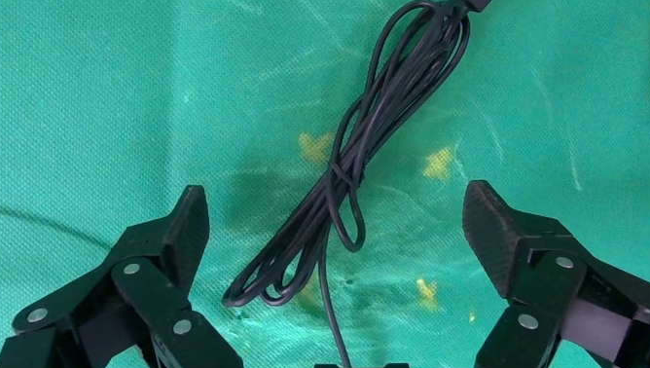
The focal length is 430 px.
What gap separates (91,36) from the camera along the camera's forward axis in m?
0.145

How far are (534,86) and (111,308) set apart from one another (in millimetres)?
185

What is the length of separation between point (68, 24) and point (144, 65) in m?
0.028

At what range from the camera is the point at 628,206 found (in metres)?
0.213

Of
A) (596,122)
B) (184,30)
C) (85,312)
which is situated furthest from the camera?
(596,122)

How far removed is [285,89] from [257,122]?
17mm

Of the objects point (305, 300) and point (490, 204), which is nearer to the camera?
point (490, 204)

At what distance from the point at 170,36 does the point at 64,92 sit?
0.042m

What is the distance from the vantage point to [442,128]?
18.2cm

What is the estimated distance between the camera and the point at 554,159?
198 millimetres

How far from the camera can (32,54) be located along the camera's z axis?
0.462 feet

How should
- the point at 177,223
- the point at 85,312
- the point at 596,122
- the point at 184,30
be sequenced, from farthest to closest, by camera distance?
the point at 596,122
the point at 184,30
the point at 177,223
the point at 85,312

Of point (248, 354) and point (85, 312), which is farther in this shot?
point (248, 354)

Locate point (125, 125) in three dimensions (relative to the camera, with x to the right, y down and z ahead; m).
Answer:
(-0.073, -0.022, 0.152)

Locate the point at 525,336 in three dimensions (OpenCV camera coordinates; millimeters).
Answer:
(37, 28, 81)

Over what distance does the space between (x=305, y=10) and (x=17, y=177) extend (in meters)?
0.122

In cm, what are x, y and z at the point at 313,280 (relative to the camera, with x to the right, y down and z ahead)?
(-0.5, 4.0, 17.8)

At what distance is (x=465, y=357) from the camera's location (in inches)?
8.00

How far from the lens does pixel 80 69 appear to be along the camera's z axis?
14.5 centimetres

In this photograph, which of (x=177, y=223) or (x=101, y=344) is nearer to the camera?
(x=101, y=344)

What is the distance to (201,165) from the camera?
0.160 metres

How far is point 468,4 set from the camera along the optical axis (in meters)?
0.159

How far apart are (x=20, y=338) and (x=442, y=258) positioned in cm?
15.8
